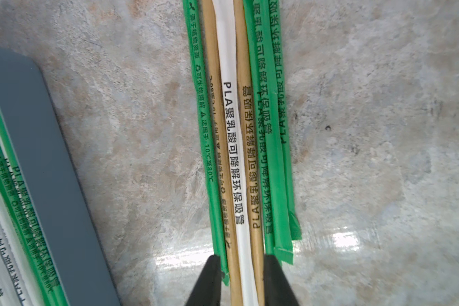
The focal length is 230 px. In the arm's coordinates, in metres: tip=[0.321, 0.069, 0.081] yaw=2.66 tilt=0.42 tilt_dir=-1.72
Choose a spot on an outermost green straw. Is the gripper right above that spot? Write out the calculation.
Outermost green straw: pixel (294, 225)
Going straight down, the gripper lands at: (266, 209)
Offset right in the image ≈ 0.019 m
Offset up in the image ≈ -0.009 m
Image right, in the arm's axes = (cos(yaw), sin(yaw)) = (cos(2.66), sin(2.66)) = (-0.886, 0.463)
Image up, in the arm's axes = (-sin(yaw), cos(yaw)) = (-0.463, -0.886)
Move = offset right × image right + offset up × image up = 0.019 × (-0.886, 0.463) + (-0.009) × (-0.463, -0.886) = (-0.013, 0.017) m
New position = tip + move = (0.321, 0.069) + (-0.013, 0.017) = (0.308, 0.086) m
Distance to move = √((-0.013)² + 0.017²) = 0.021 m
Lined up (within 0.02 m)? 0.021 ≥ 0.02, so no
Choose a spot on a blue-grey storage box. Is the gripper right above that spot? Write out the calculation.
Blue-grey storage box: pixel (69, 239)
Going straight down, the gripper lands at: (266, 209)
Offset right in the image ≈ -0.131 m
Offset up in the image ≈ -0.020 m
Image right, in the arm's axes = (cos(yaw), sin(yaw)) = (cos(2.66), sin(2.66)) = (-0.886, 0.463)
Image up, in the arm's axes = (-sin(yaw), cos(yaw)) = (-0.463, -0.886)
Move = offset right × image right + offset up × image up = -0.131 × (-0.886, 0.463) + (-0.020) × (-0.463, -0.886) = (0.125, -0.043) m
New position = tip + move = (0.321, 0.069) + (0.125, -0.043) = (0.446, 0.026) m
Distance to move = √(0.125² + (-0.043)²) = 0.132 m
Lined up (within 0.02 m)? 0.132 ≥ 0.02, so no
